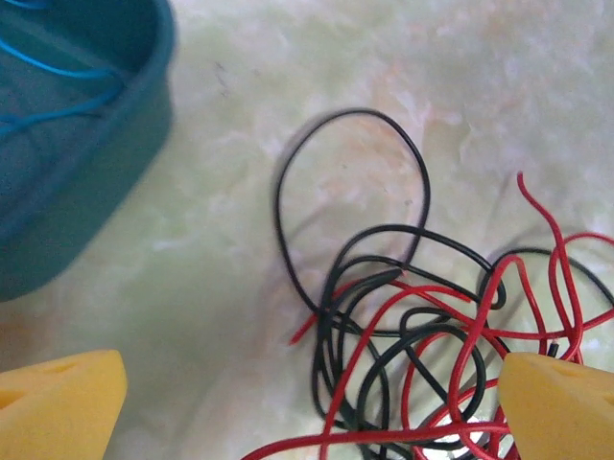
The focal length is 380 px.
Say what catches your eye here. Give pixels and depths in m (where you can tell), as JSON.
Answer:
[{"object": "thin blue cable", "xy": [60, 70]}, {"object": "teal bin", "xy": [87, 183], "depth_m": 0.137}]

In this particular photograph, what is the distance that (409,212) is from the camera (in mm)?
213

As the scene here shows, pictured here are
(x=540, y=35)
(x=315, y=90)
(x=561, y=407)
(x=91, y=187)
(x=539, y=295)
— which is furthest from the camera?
(x=540, y=35)

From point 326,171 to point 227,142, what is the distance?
2.28 inches

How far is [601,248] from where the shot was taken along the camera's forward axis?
0.223 metres

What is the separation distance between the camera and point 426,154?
22.9 centimetres

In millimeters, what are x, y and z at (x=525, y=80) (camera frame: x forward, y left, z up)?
(263, -154, 105)

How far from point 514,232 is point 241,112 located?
174 mm

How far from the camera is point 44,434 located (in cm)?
6.5

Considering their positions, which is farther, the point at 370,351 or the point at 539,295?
the point at 539,295

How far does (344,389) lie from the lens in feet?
0.522

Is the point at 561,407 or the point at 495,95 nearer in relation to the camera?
the point at 561,407

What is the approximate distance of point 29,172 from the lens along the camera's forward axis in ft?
0.609

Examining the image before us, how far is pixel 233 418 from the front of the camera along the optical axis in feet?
0.542

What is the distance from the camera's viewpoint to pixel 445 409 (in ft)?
0.581

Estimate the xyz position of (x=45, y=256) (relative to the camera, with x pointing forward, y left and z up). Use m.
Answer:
(0.143, 0.100, -0.010)

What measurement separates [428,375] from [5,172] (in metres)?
0.224

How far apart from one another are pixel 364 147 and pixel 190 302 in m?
0.130
